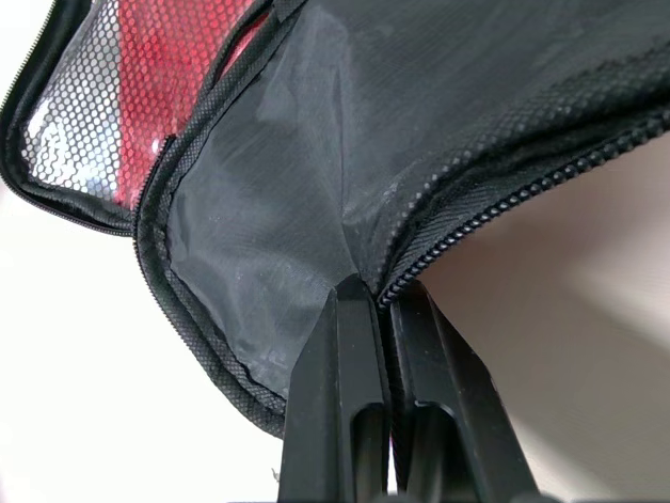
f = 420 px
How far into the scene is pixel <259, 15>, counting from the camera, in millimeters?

Approx. 149 mm

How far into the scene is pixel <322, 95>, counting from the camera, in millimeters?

Approx. 125 mm

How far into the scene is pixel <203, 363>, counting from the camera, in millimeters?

Approx. 130 mm

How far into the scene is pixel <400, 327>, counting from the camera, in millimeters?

Approx. 71 mm

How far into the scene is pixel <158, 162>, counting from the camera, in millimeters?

Approx. 163 mm

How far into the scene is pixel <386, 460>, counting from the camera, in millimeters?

Approx. 63 mm

